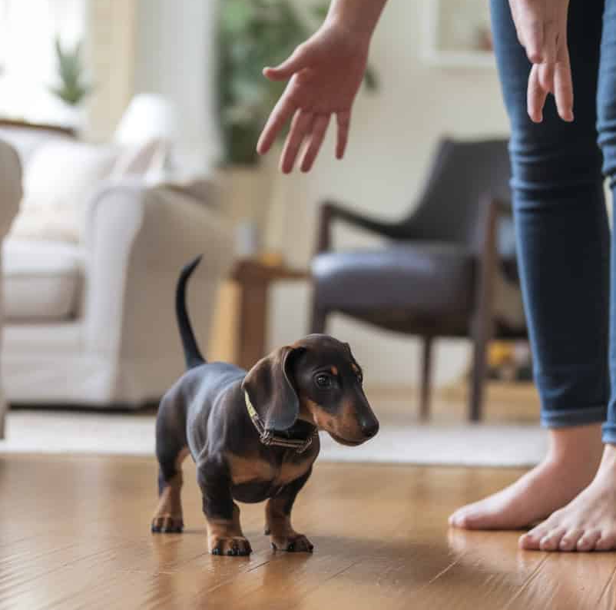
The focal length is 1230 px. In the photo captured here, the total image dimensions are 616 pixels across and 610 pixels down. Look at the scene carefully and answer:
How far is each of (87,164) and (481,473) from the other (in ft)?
7.18

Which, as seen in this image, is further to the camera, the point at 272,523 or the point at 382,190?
the point at 382,190

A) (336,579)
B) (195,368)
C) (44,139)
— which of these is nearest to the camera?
(336,579)

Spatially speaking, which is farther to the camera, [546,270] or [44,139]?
[44,139]

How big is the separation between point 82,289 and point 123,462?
1401 mm

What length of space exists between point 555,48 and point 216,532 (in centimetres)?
53

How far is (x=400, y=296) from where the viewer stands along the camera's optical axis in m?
3.43

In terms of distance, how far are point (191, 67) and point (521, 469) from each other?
4.01 metres

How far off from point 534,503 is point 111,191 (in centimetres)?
218

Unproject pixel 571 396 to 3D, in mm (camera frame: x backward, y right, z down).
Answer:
(-1371, 294, 101)

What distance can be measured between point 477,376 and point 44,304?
1200mm

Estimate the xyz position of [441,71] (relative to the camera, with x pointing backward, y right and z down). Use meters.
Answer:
(-6.09, 0.66, -1.15)

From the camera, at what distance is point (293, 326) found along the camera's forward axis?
6155 mm

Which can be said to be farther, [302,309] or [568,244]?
[302,309]

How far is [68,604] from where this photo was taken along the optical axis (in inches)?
34.8

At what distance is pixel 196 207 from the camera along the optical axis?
3670mm

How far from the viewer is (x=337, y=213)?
3851 mm

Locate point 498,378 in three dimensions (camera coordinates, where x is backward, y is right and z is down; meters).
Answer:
(-5.62, 0.87, 0.33)

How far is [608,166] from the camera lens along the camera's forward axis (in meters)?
1.24

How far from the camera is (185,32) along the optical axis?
5.72 meters

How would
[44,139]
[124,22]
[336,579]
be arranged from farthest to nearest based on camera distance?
[124,22], [44,139], [336,579]

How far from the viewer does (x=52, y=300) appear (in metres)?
3.30

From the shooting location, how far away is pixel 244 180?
6.13m
